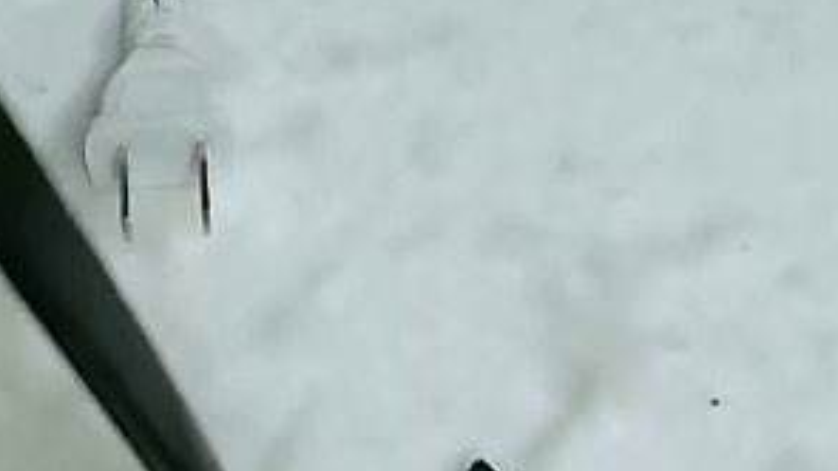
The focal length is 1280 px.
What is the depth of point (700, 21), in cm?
23.0
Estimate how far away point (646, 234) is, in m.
0.210
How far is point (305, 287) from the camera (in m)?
0.199
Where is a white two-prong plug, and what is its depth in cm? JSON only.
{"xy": [154, 143], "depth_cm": 20.0}
